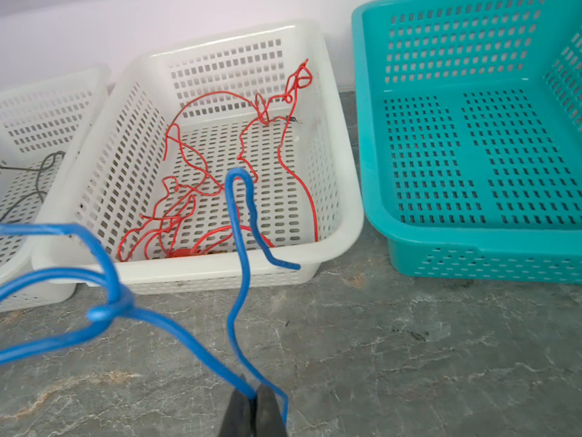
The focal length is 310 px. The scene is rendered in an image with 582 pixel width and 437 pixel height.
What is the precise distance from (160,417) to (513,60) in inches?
21.65

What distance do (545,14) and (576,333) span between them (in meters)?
0.343

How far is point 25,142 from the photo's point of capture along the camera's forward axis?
1.545 feet

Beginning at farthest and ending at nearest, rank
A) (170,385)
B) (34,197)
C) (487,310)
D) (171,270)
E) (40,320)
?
(34,197) > (40,320) > (487,310) > (170,385) > (171,270)

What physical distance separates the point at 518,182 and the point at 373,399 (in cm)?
25.8

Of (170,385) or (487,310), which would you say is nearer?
(170,385)

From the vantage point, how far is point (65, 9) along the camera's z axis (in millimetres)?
456

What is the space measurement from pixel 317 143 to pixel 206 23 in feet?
0.938

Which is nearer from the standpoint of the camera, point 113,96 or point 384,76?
point 113,96

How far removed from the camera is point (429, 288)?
30.0 cm

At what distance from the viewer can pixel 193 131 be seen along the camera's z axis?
18.70 inches

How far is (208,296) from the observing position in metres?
0.313

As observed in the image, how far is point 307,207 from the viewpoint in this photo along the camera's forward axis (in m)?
0.359

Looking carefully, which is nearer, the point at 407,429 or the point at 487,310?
the point at 407,429

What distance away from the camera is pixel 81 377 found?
27.2 centimetres

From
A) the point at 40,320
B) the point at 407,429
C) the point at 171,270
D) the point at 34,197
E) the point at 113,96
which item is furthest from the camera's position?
the point at 34,197

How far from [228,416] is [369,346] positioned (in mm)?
219

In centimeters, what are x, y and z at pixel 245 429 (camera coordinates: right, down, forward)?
(-1.1, 4.7, 7.3)

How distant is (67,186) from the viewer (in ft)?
0.901

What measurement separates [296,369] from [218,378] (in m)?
0.068

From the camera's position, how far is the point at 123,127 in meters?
0.364

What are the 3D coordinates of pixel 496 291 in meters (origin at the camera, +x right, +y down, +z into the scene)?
(0.173, 0.059, 0.294)

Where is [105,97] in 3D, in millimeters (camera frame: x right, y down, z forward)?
(-245, -149, 388)
